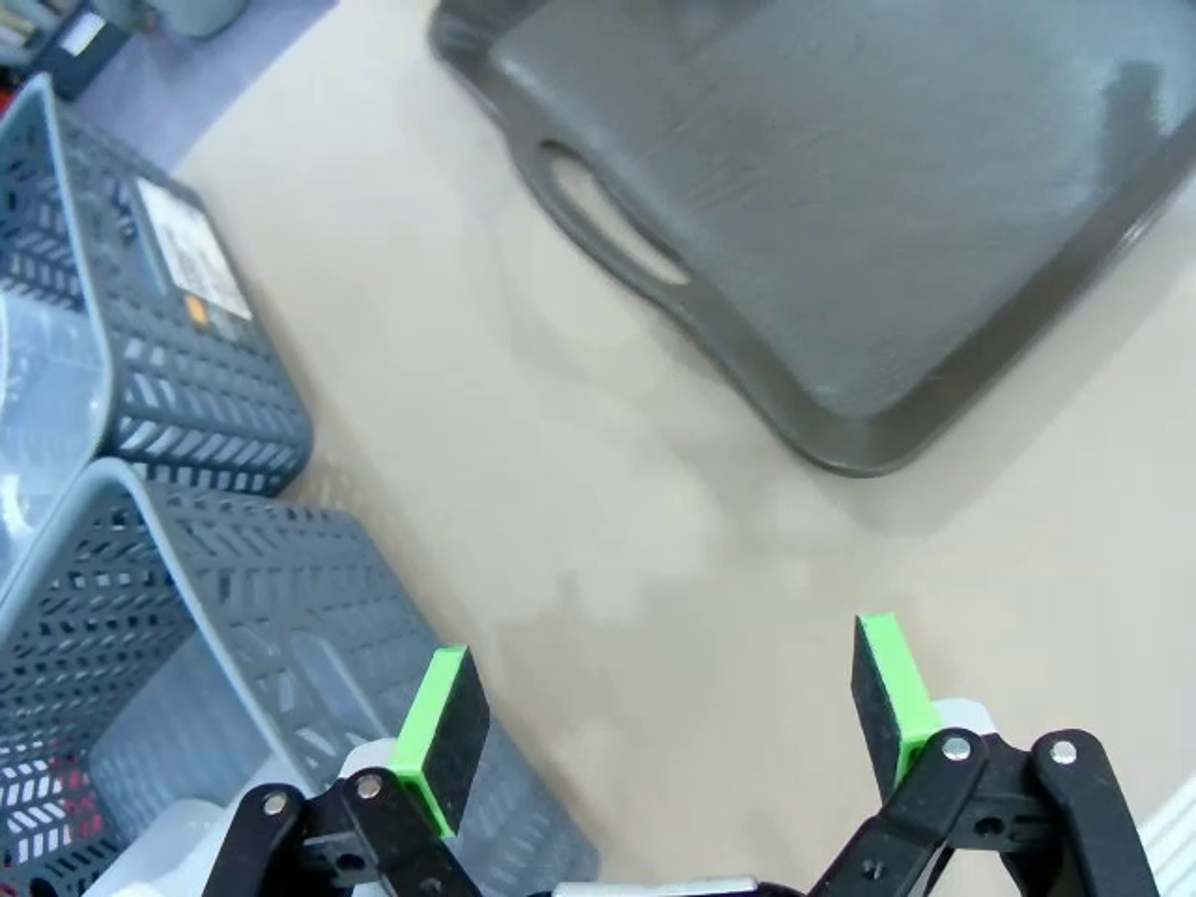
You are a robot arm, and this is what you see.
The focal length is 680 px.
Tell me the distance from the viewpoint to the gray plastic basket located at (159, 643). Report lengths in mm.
roughly 276 mm
